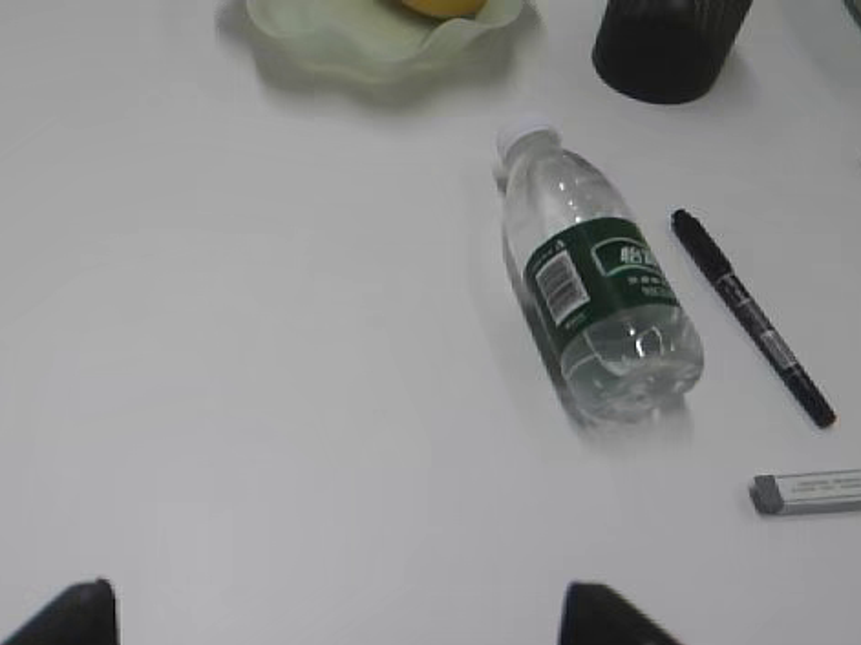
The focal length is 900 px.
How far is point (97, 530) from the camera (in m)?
0.387
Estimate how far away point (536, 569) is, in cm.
38.5
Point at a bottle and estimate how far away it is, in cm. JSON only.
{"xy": [600, 293], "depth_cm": 40.1}
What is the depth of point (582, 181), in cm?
43.8
